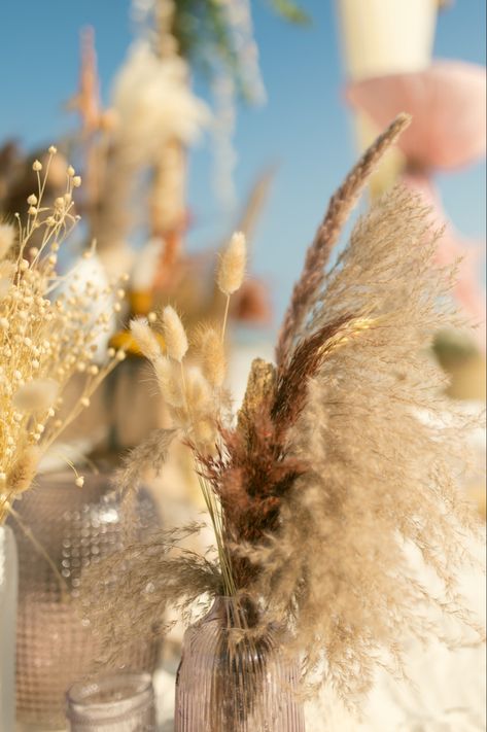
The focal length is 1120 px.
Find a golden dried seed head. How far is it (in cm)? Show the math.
Position in the image: (233, 265)
Edges: (225, 293), (240, 232)
Span in pixels = sqrt((240 - 225)^2 + (293 - 232)^2) = 63 px
Real span: about 3.7 cm
Depth = focal length * real span / span in pixels = 1120 * 3.7 / 63 = 65.8 cm
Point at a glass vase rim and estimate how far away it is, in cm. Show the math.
Position in the image: (110, 682)
Edges: (66, 698), (151, 684)
Span in pixels = sqrt((151 - 66)^2 + (698 - 684)^2) = 86 px
Real span: about 5.7 cm
Depth = focal length * real span / span in pixels = 1120 * 5.7 / 86 = 74.2 cm
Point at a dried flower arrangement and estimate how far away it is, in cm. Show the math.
Position in the image: (317, 453)
Edges: (305, 680), (399, 115)
Span in pixels = sqrt((399 - 305)^2 + (680 - 115)^2) = 573 px
Real span: about 33.0 cm
Depth = focal length * real span / span in pixels = 1120 * 33.0 / 573 = 64.5 cm
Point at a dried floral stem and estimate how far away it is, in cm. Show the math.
Position in the image: (332, 238)
Edges: (276, 361), (399, 114)
Span in pixels = sqrt((399 - 276)^2 + (361 - 114)^2) = 276 px
Real span: about 16.8 cm
Depth = focal length * real span / span in pixels = 1120 * 16.8 / 276 = 68.2 cm
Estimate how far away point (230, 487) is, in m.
0.622
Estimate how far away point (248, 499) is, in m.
0.631
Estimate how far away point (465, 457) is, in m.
0.644
